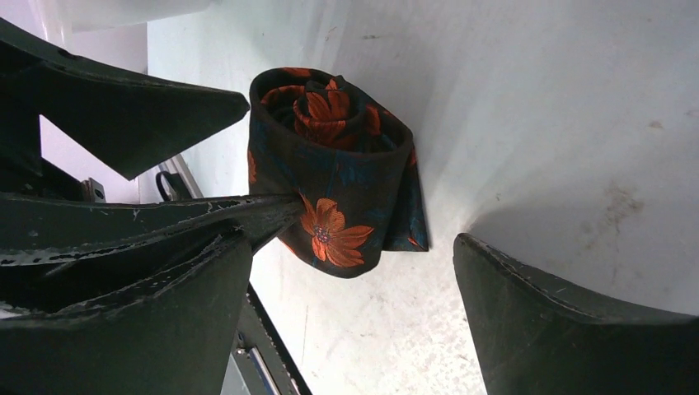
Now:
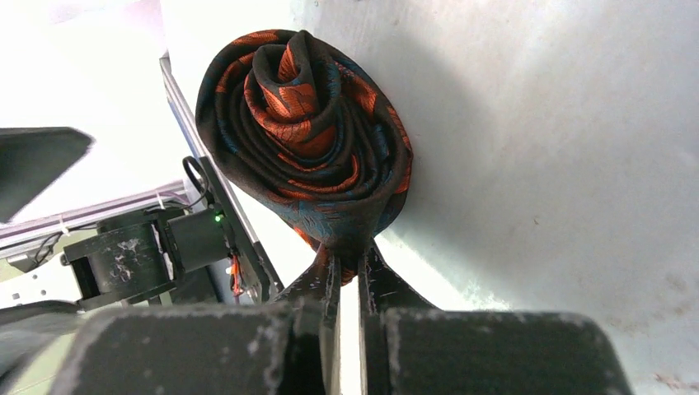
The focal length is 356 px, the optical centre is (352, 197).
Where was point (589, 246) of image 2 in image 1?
[535, 211]
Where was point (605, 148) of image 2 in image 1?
[543, 144]
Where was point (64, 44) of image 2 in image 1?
hidden
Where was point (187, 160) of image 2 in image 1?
[161, 175]
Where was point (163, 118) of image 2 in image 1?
hidden
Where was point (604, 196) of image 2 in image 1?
[543, 175]
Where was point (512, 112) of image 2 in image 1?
[483, 122]
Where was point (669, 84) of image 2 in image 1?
[577, 104]
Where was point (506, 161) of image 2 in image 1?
[478, 157]
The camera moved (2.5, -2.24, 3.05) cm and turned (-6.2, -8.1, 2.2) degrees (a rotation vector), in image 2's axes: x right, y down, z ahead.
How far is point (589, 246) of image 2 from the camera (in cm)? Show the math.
In image 1: (535, 211)
Lens distortion: small
With the camera's turn undone = (535, 211) rotated by (6.2, 8.1, -2.2) degrees = (604, 163)
Disparity in y = 163 − 246 = -83 px
Pixels from centre = 163 − 197 = -34 px
Depth = (focal length × move down − pixels from centre × move ahead) / disparity = (356 × (-2.24) − (-34) × 3.05) / (-83) = (-797.44 − (-103.7)) / (-83) = -693.74 / (-83) = 8.4 cm
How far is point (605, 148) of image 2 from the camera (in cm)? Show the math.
In image 1: (543, 144)
Lens distortion: small
With the camera's turn undone = (543, 144) rotated by (6.2, 8.1, -2.2) degrees = (616, 87)
Disparity in y = 87 − 148 = -61 px
Pixels from centre = 87 − 197 = -110 px
Depth = (focal length × move down − pixels from centre × move ahead) / disparity = (356 × (-2.24) − (-110) × 3.05) / (-61) = (-797.44 − (-335.5)) / (-61) = -461.94 / (-61) = 7.6 cm
